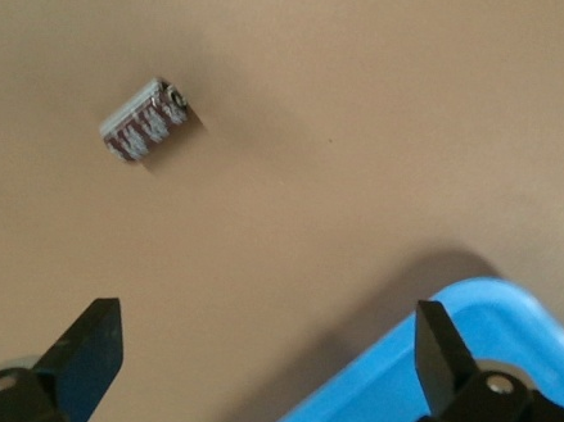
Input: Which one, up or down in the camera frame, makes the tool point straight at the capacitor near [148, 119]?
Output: up
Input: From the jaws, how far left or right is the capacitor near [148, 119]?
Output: left by 7.5 cm
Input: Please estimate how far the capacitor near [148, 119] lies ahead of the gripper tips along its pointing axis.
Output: 12.2 cm
